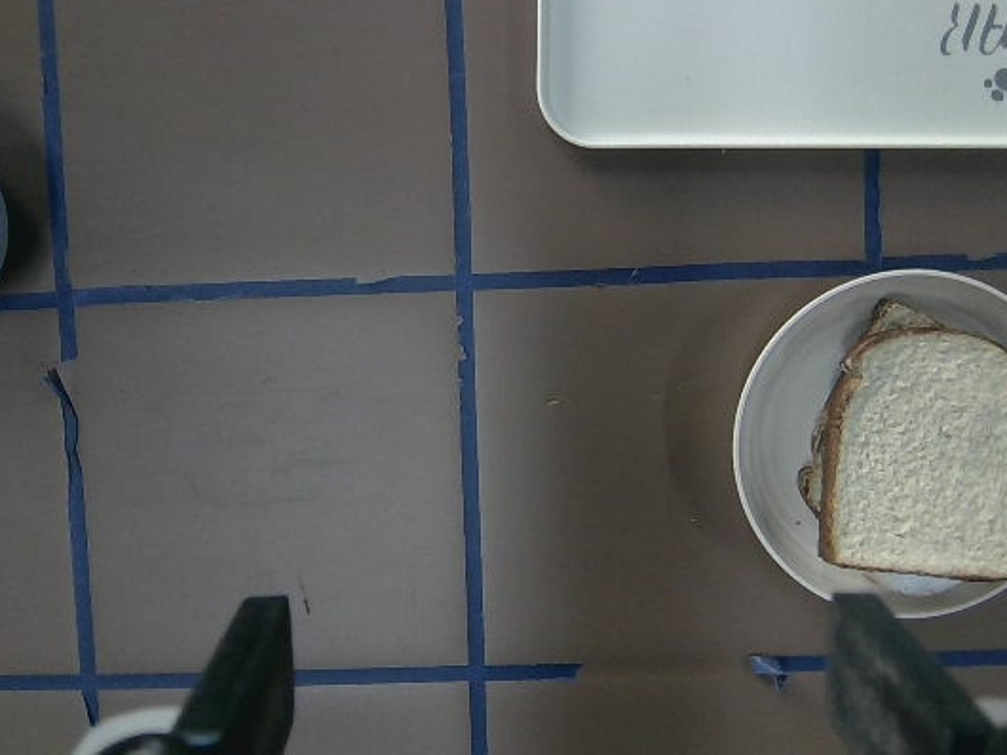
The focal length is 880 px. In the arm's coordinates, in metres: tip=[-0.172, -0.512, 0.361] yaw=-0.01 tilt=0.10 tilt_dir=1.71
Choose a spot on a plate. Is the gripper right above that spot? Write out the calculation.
Plate: pixel (793, 375)
Spot straight below the gripper: (520, 390)
Gap right in the image ≈ 0.160 m
Gap up in the image ≈ 0.006 m
Image right, in the arm's axes = (cos(yaw), sin(yaw)) = (cos(-0.01), sin(-0.01)) = (1.000, -0.010)
Image up, in the arm's axes = (-sin(yaw), cos(yaw)) = (0.010, 1.000)
Move = gap right × image right + gap up × image up = 0.160 × (1.000, -0.010) + 0.006 × (0.010, 1.000) = (0.160, 0.004) m
Target = tip + move = (-0.172, -0.512) + (0.160, 0.004) = (-0.012, -0.508) m
Length of the move = √(0.160² + 0.004²) = 0.160 m
Lined up (within 0.02 m)? 0.160 ≥ 0.02, so no
